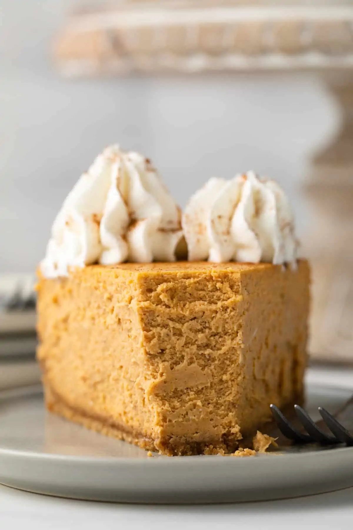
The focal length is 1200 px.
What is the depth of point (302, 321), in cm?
38.3
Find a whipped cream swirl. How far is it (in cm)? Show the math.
Pixel: (115, 217)
Edge pixels: (41, 264), (163, 186)
Apparent size = sqrt((163 - 41)^2 + (264 - 186)^2) = 145 px
Real size: about 4.4 cm
Distance from the camera = focal length * real size / apparent size = 1200 * 4.4 / 145 = 36.4 cm
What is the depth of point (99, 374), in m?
0.355
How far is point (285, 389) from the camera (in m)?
0.368
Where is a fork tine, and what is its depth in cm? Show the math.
Pixel: (314, 427)
Edge pixels: (294, 409), (337, 443)
Apparent size = sqrt((337 - 294)^2 + (443 - 409)^2) = 55 px
Real size: about 1.4 cm
Distance from the camera = focal length * real size / apparent size = 1200 * 1.4 / 55 = 30.5 cm
